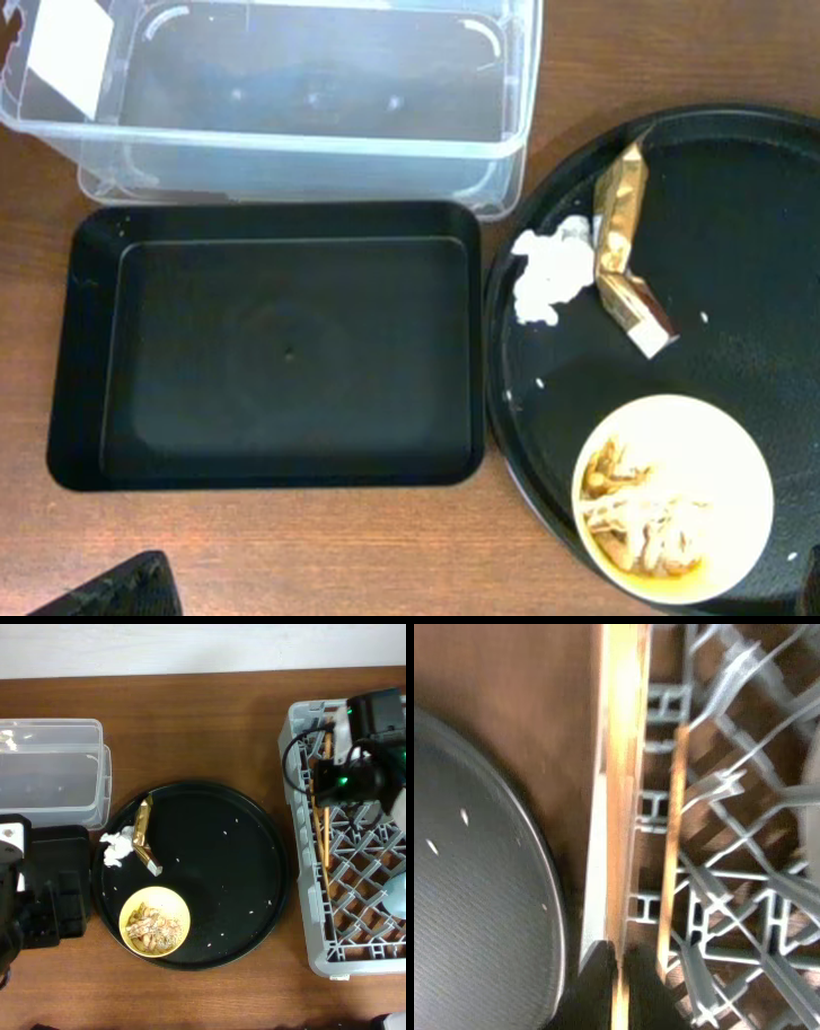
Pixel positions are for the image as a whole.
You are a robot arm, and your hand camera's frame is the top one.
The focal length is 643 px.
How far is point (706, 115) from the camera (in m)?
0.467
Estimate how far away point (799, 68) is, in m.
0.503
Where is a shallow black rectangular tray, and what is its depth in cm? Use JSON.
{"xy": [265, 346], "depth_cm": 44.4}
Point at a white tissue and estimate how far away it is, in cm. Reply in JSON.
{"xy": [549, 271], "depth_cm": 43.6}
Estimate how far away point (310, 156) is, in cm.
38.2
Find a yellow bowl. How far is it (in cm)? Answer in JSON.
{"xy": [671, 492], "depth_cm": 41.4}
